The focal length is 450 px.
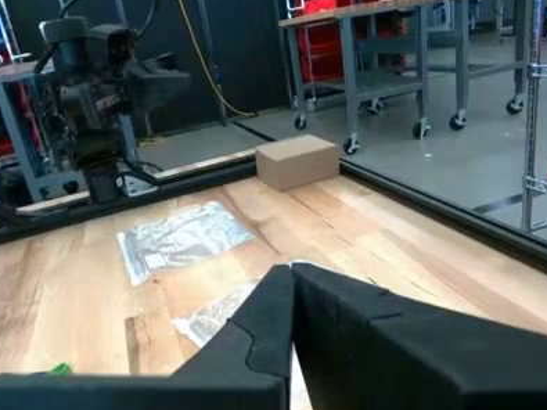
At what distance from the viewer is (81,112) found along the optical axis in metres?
0.62

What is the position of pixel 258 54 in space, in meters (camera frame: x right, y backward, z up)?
(-0.167, -4.694, 1.575)

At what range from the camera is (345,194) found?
0.64 metres

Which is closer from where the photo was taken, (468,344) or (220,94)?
(468,344)

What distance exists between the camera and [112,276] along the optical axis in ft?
1.70

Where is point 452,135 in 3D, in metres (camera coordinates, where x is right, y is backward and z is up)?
(1.311, -3.380, 0.516)

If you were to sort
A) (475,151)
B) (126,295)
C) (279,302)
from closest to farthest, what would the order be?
(279,302) < (126,295) < (475,151)

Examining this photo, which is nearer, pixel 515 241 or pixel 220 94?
pixel 515 241

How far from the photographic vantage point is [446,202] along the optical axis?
536 millimetres

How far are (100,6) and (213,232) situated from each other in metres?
4.46

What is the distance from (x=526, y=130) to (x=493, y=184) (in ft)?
3.74

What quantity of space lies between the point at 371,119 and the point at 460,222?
3779mm

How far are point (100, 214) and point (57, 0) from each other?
15.025ft

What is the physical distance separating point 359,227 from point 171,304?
0.784 ft

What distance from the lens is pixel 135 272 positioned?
0.52m

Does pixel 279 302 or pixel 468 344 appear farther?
pixel 279 302

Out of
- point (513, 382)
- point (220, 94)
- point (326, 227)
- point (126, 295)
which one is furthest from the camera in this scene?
point (220, 94)

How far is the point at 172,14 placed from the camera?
4.38 m

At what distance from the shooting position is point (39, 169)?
9.190 feet

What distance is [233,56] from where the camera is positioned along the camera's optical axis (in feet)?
15.21

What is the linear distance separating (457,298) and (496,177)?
238.7 centimetres

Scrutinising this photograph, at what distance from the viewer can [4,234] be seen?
2.212ft

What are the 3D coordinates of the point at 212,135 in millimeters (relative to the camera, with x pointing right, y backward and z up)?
(-611, -4428, 693)
